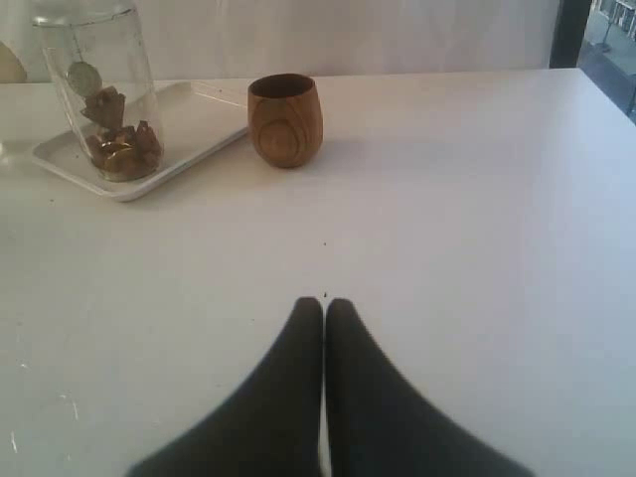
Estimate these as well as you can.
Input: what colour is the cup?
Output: brown
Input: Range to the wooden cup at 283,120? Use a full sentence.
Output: The camera's distance to the wooden cup at 283,120 comes out to 443 mm.
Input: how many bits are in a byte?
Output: eight
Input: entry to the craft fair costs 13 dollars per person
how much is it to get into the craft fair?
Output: 13 dollars
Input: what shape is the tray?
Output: rectangular with rounded corners
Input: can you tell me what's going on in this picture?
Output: a dark gripper points out over a pale table with a brown wooden cup and a clear container of brown pieces by a white tray at the back.
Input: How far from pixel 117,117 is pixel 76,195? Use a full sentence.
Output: The actual distance between pixel 76,195 and pixel 117,117 is close to 88 mm.
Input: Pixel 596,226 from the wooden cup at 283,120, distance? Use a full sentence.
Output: Measured in 3D, the distance from pixel 596,226 to the wooden cup at 283,120 is 269 mm.
